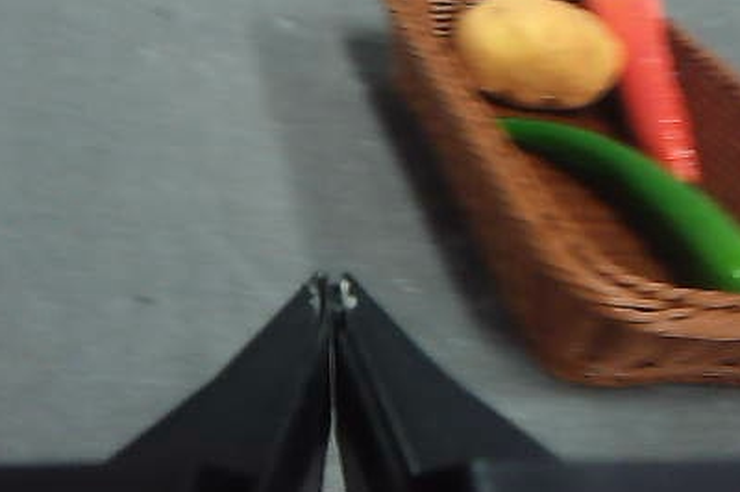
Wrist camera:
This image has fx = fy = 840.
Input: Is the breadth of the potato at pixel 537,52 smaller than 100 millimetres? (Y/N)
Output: Y.
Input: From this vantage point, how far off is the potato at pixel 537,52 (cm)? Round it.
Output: 45 centimetres.
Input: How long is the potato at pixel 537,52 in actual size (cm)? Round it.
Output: 9 centimetres.
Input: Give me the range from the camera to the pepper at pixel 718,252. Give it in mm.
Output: 340 millimetres.
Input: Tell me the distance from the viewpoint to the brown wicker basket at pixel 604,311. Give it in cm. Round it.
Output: 26 centimetres.
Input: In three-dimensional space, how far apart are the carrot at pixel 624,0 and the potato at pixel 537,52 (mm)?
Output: 80 millimetres.
